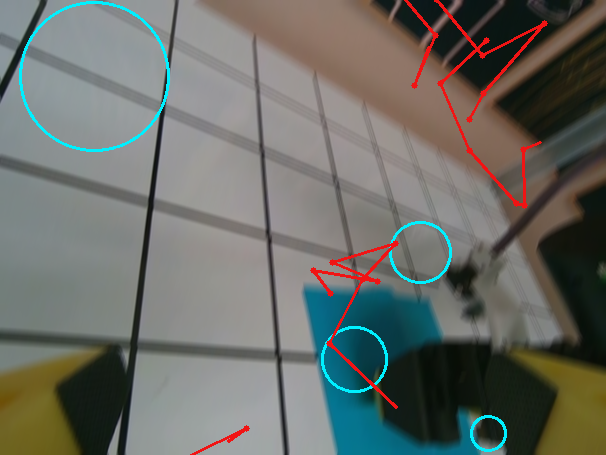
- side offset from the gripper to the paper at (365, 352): right 2.1 inches
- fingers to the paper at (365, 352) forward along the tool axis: 6.8 inches
